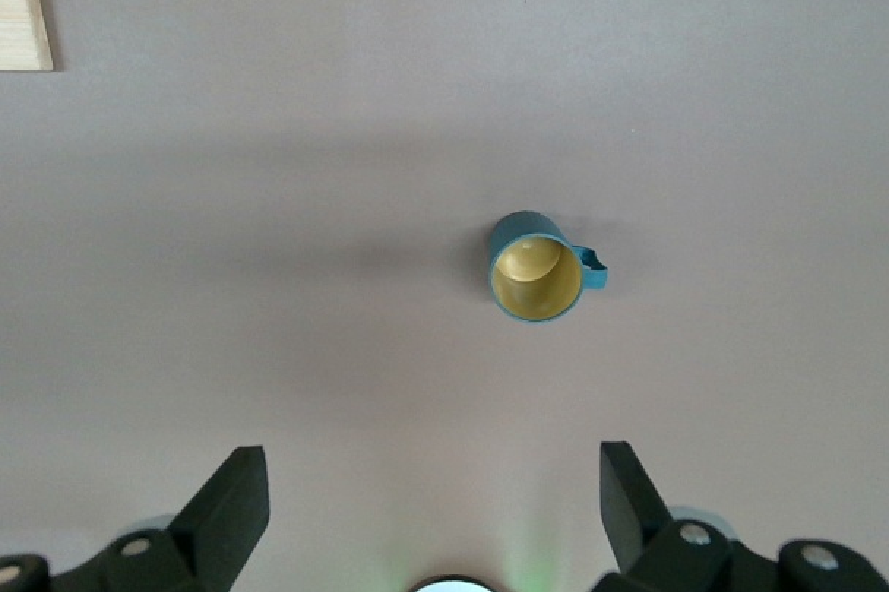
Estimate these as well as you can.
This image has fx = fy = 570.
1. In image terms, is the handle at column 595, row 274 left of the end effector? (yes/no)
no
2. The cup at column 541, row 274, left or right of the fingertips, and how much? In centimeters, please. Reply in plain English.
Seen from the wrist camera, the cup at column 541, row 274 is offset from the fingertips by 8.7cm to the right.
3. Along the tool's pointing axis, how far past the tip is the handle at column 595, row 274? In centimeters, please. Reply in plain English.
The forward offset of the handle at column 595, row 274 from the gripper's fingertips along the tool axis is 34.2cm.
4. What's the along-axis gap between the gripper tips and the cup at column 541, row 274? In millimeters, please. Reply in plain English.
Along the gripper's pointing direction, the cup at column 541, row 274 lies ahead of the fingertips by 419mm.
